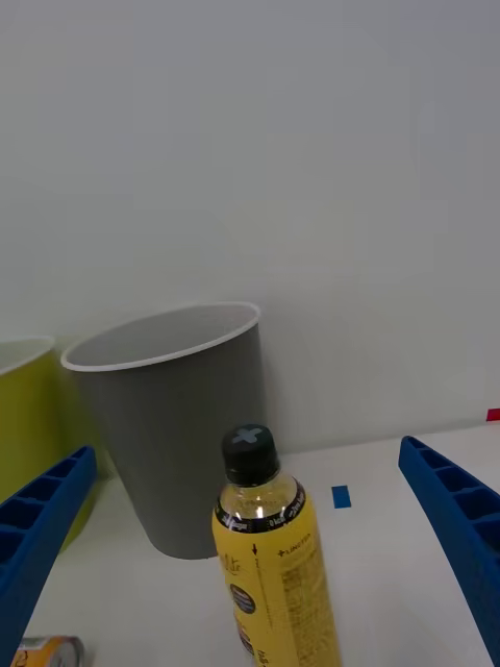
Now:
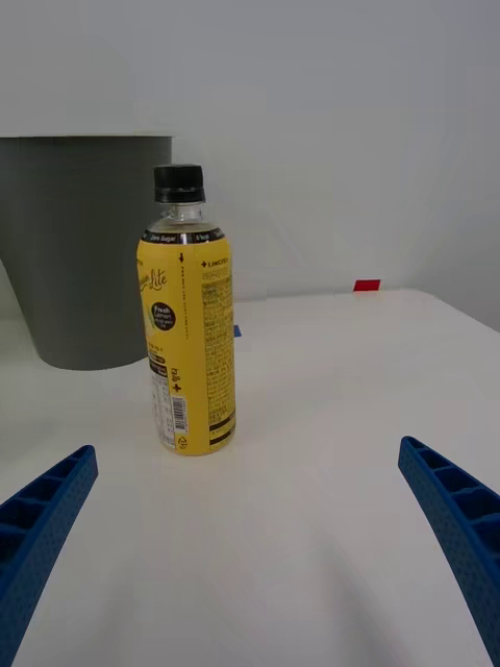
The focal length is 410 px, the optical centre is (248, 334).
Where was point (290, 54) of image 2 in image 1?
[377, 196]
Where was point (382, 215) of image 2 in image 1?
out of view
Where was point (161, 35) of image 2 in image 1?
[243, 209]
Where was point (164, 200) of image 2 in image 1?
[232, 481]
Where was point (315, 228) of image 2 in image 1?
[429, 361]
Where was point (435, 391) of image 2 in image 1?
out of view
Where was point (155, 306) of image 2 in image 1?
[233, 588]
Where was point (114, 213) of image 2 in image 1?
[201, 416]
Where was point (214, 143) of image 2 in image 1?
[305, 294]
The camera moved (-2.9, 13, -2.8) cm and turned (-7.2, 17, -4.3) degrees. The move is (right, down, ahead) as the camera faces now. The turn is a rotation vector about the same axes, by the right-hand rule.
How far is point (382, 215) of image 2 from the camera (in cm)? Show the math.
In image 1: out of view, so can't triangulate
Depth ≈ 60.9 cm
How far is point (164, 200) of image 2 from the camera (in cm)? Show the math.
In image 1: (232, 481)
Lens distortion: small
Without the rotation = (232, 481) rotated by (7.2, -17, 4.3) degrees = (98, 426)
Parallax in y = 426 - 200 = 226 px
Pixels from centre = 426 - 334 = 92 px
Depth = (focal length · move down - pixels from centre · move ahead) / parallax = (410 · 13 - 92 · (-2.8)) / 226 = (5330 - (-257.6)) / 226 = 5587.6 / 226 = 24.7 cm
